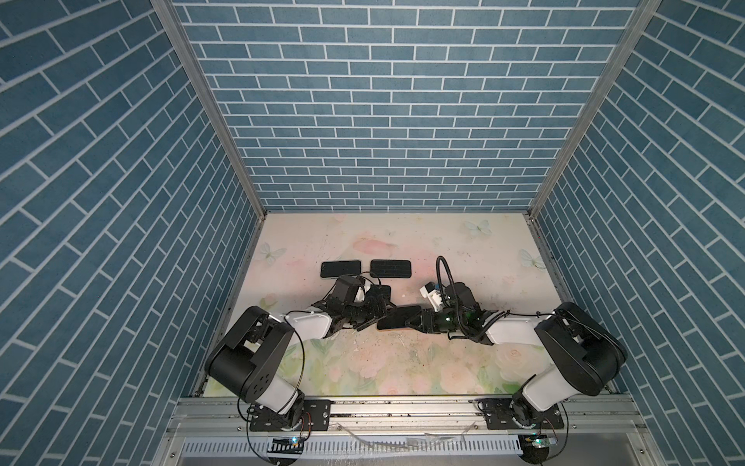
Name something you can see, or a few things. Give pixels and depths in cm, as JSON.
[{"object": "aluminium base rail", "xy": [188, 436], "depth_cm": 72.7}]
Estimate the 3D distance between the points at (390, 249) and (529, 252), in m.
0.547
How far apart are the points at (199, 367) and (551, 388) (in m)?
0.951
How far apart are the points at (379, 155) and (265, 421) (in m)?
0.890
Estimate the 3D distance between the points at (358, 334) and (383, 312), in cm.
15.9
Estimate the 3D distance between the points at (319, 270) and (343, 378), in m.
0.381
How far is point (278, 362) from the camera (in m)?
0.481
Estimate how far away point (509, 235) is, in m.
1.175
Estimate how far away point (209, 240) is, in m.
0.913
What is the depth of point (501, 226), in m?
1.212
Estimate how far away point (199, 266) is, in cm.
85.8
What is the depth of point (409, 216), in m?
1.225
